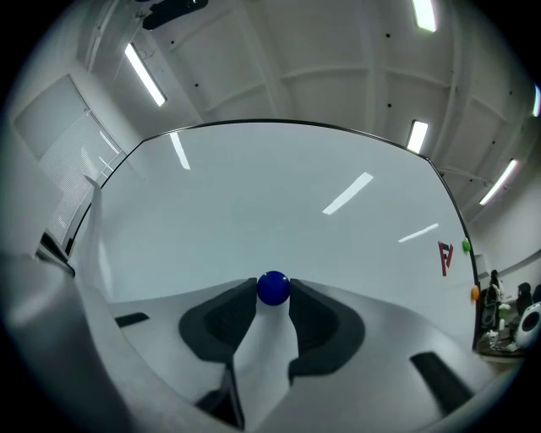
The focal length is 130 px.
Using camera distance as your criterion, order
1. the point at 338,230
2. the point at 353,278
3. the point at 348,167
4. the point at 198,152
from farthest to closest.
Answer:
the point at 198,152 → the point at 348,167 → the point at 338,230 → the point at 353,278

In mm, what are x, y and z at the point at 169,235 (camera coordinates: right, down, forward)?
(-143, 28, 149)

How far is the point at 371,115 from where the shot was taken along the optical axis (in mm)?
1532

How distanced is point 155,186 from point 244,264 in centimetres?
26.4

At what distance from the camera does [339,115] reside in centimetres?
181.0

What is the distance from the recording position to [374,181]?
0.601 feet

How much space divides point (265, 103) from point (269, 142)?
101.53 inches

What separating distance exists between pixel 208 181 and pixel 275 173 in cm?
11.5

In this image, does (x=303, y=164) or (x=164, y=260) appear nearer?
(x=164, y=260)

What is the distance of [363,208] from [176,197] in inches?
11.62

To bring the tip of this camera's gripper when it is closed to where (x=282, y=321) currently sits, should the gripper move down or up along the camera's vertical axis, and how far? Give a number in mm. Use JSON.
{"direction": "down", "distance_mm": 45}

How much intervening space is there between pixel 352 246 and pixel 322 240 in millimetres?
37

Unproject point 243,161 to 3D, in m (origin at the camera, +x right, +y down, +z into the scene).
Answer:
(-0.052, -0.099, 0.222)

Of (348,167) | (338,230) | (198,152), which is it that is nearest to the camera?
(338,230)

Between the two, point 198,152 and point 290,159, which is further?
point 198,152

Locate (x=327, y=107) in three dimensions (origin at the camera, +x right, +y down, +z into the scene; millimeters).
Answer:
(983, -1916, 1762)

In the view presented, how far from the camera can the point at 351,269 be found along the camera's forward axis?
0.387 feet

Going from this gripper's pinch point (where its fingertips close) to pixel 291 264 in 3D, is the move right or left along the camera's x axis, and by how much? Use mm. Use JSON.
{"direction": "right", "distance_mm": 26}

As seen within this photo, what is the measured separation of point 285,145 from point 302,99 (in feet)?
8.115

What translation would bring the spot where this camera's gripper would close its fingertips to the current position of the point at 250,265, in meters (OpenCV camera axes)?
(-0.015, -0.002, 0.020)

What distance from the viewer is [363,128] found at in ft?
6.014

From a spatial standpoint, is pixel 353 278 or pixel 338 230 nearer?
pixel 353 278

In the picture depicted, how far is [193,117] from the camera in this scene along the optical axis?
2.114 metres

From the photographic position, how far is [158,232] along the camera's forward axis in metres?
0.153

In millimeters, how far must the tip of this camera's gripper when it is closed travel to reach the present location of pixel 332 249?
79

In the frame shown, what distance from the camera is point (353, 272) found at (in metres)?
0.116

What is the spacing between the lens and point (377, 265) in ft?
0.380
